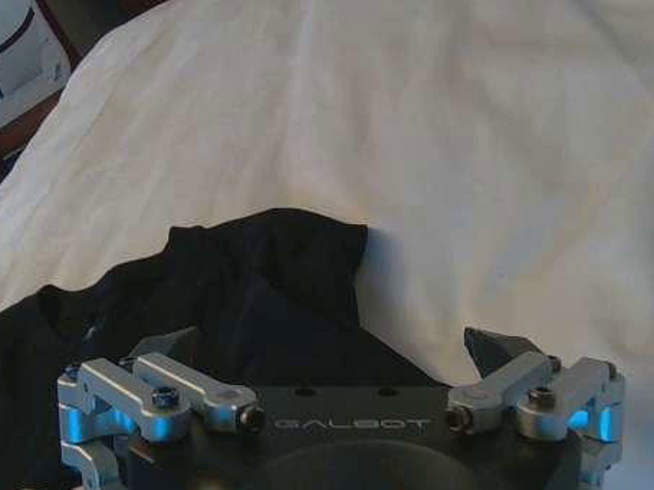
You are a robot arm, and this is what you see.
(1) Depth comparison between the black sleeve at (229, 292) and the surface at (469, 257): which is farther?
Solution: the black sleeve at (229, 292)
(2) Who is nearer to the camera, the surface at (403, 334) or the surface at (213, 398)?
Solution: the surface at (213, 398)
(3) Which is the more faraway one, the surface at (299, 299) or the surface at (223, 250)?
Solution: the surface at (223, 250)
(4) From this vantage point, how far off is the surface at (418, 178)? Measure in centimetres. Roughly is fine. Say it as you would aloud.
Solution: thirty-eight centimetres
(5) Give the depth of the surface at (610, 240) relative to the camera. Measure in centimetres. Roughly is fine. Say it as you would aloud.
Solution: twenty-seven centimetres
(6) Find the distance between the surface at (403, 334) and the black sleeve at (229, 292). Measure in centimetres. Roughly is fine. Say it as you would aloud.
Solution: fourteen centimetres
